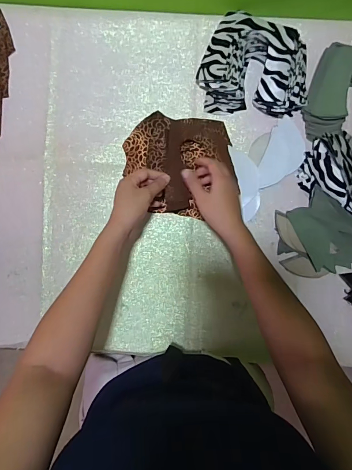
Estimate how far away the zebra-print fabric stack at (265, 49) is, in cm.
56.3
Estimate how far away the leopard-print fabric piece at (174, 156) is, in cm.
54.4
